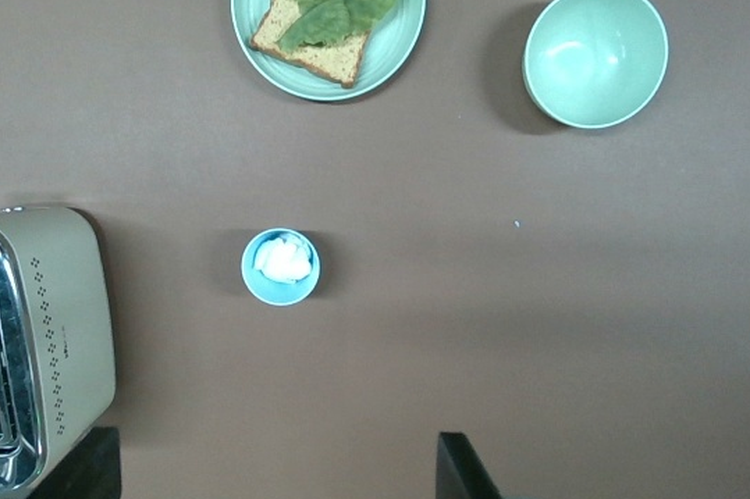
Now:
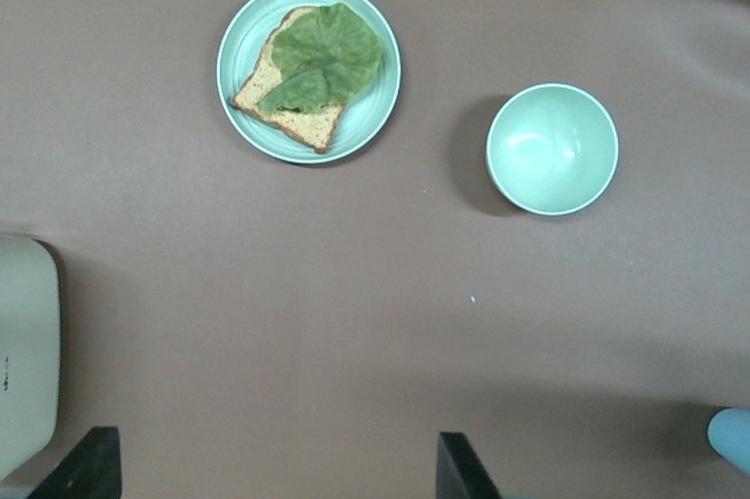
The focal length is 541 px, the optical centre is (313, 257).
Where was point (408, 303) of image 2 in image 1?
[451, 234]
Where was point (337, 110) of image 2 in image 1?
[361, 40]
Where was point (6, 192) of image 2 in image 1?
[34, 163]
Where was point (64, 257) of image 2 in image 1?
[101, 223]
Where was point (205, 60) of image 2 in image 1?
[217, 1]
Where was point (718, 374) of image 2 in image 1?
out of view
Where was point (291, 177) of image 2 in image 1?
[320, 116]
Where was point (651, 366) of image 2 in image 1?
[707, 275]
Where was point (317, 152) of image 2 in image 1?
[345, 87]
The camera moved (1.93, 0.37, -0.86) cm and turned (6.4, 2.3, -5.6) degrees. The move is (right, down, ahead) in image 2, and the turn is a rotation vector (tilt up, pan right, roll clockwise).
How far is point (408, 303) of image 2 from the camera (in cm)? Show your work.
In image 1: (451, 234)
Lens distortion: small
Corrected for the turn = (451, 234) rotated by (-6.4, -2.3, 5.6) degrees = (427, 307)
Parallax in x = 427 - 408 = 19 px
Pixels from centre = 427 - 313 = 114 px
Depth = (focal length × move right - pixels from centre × move ahead) / parallax = (541 × 1.93 - 114 × (-0.86)) / 19 = (1044.13 - (-98.04)) / 19 = 1142.17 / 19 = 60.1 cm
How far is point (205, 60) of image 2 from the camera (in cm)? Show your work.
In image 1: (217, 1)
Lens distortion: small
Corrected for the turn = (217, 1) rotated by (-6.4, -2.3, 5.6) degrees = (221, 61)
Parallax in x = 221 - 205 = 16 px
Pixels from centre = 221 - 313 = -92 px
Depth = (focal length × move right - pixels from centre × move ahead) / parallax = (541 × 1.93 - (-92) × (-0.86)) / 16 = (1044.13 - 79.12) / 16 = 965.01 / 16 = 60.3 cm
